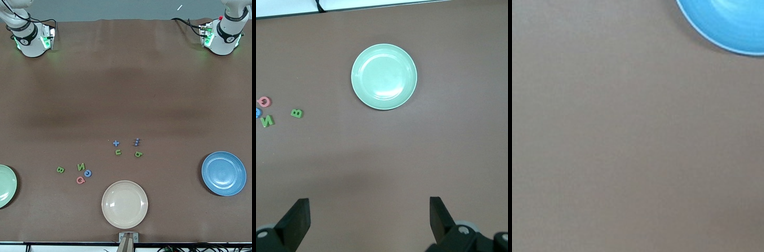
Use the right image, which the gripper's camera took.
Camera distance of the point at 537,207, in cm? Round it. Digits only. 64
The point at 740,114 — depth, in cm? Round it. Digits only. 59
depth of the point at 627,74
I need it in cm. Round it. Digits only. 60
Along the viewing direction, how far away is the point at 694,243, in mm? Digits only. 621
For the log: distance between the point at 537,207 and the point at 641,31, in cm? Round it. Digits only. 25
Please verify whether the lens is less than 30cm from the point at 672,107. no
